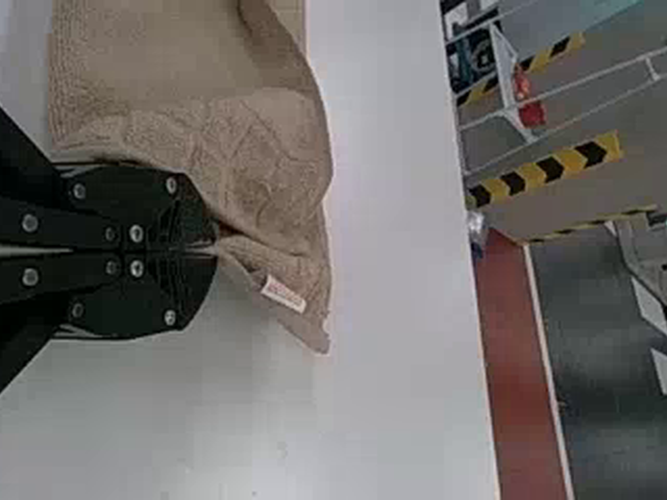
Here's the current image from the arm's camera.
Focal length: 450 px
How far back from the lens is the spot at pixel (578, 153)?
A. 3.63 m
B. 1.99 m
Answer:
B
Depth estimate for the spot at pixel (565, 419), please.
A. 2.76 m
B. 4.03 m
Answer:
A
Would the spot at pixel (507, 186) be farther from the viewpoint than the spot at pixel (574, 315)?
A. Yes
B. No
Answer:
B
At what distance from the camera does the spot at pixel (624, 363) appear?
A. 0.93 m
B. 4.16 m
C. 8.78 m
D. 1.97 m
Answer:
B
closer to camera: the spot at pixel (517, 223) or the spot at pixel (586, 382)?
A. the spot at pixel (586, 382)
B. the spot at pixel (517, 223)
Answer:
B
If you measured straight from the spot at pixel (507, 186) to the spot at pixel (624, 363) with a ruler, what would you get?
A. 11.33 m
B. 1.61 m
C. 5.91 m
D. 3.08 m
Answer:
D
